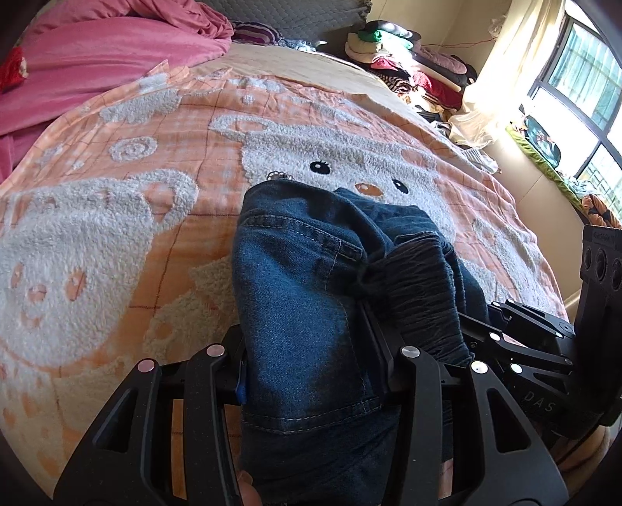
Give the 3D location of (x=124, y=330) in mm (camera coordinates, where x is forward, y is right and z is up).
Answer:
(111, -118, -52)

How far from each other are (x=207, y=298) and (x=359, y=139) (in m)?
0.323

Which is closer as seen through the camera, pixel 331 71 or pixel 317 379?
pixel 317 379

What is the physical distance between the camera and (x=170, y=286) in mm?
138

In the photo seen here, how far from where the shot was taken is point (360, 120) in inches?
17.39

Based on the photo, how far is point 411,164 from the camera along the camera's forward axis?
1.161 ft

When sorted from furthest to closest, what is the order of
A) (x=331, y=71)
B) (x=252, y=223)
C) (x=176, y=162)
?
(x=331, y=71)
(x=176, y=162)
(x=252, y=223)

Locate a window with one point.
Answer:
[575, 89]

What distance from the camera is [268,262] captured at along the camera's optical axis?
0.107 m

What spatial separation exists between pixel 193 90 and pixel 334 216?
345 mm

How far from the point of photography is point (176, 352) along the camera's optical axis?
4.58 inches

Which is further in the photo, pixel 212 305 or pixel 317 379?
pixel 212 305

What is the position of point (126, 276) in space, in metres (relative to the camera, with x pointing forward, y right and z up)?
(0.131, -0.129, -0.019)

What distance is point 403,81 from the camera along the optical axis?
3.918 feet

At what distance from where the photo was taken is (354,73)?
929 mm

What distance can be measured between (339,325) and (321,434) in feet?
0.158

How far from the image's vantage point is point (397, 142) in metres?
0.419
